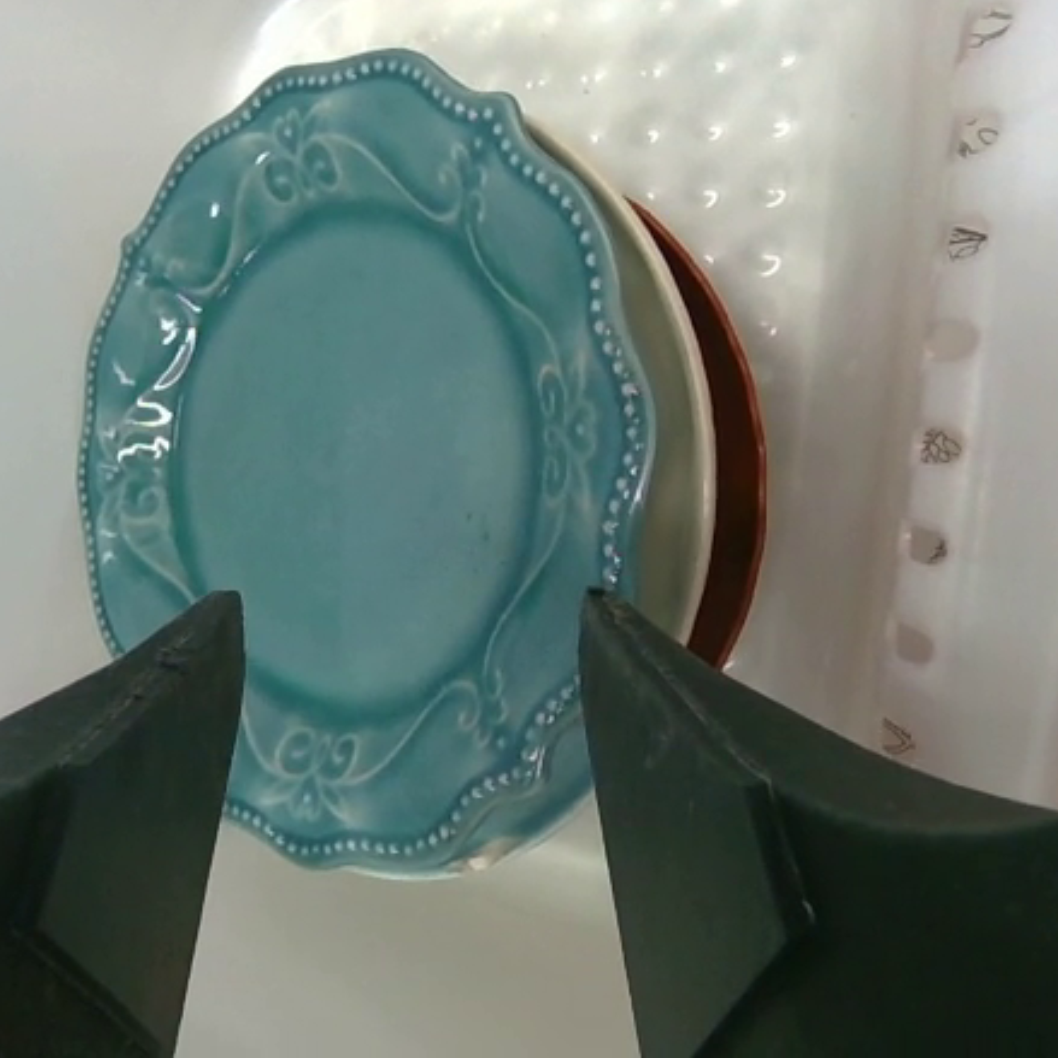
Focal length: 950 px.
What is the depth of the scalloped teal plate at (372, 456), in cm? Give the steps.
Actual size ~ 19.9 cm
Edge pixels: (319, 867), (409, 55)
Size in pixels = sqrt((409 - 319)**2 + (867 - 55)**2) = 817 px
Distance = focal length * actual size / size in pixels = 950 * 19.9 / 817 = 23.1 cm
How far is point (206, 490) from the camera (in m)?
0.291
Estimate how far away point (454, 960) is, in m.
0.259
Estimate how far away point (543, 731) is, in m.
0.201
